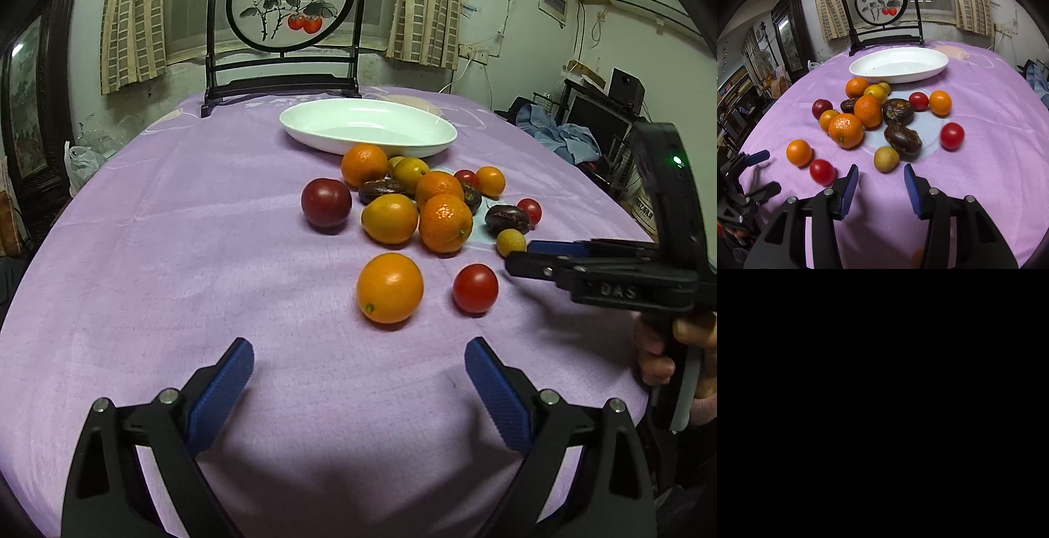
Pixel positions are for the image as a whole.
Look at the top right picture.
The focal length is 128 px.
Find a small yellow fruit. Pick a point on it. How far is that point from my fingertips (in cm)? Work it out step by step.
Where the fingertips would meet: at (882, 170), depth ~ 12.9 cm
Small yellow fruit: at (886, 158), depth ~ 11.9 cm
Forward = object depth - fingertip depth = 11.9 - 12.9 = -1.0 cm
Right of the fingertips ~ 0.4 cm
Down from the fingertips ~ -1.4 cm
Total distance = sqrt(forward**2 + right**2 + down**2) = sqrt((-1.0)**2 + 0.4**2 + (-1.4)**2) = 1.8 cm
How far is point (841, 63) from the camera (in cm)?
43.6
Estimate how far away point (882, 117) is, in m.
0.17
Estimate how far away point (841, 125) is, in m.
0.14
